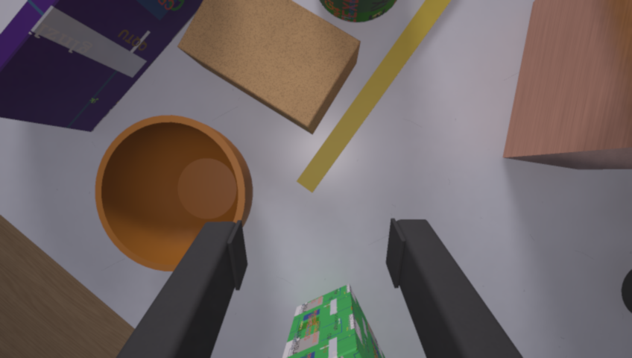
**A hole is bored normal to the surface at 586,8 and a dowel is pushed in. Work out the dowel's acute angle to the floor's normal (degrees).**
About 90 degrees

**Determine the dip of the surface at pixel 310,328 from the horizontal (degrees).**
About 90 degrees

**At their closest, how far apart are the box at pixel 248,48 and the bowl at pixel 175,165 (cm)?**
About 4 cm

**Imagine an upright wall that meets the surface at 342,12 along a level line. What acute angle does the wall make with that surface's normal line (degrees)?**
About 90 degrees

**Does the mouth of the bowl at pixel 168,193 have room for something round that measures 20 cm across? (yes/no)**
No

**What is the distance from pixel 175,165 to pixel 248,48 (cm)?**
About 12 cm

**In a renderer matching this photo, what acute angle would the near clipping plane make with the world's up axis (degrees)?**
About 85 degrees

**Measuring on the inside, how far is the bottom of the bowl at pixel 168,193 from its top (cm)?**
About 5 cm

